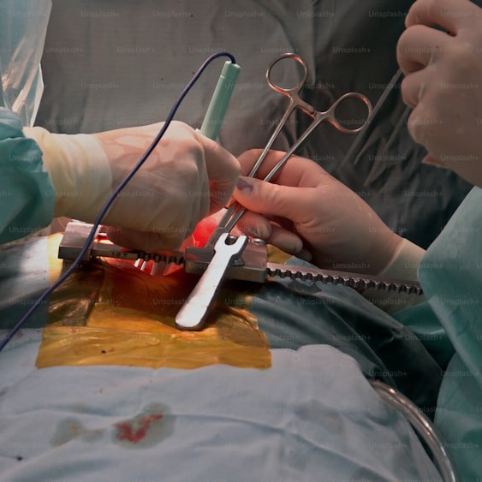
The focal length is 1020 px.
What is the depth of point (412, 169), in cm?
129.7
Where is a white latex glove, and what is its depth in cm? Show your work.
Pixel: (151, 188)
Edge pixels: (47, 169), (232, 190)
Size in the image = sqrt((232 - 47)**2 + (190 - 169)**2) = 186 px
Actual size ~ 17.5 cm
Depth = focal length * actual size / size in the image = 1020 * 17.5 / 186 = 96.0 cm
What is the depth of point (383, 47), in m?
1.270
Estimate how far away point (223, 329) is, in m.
0.929
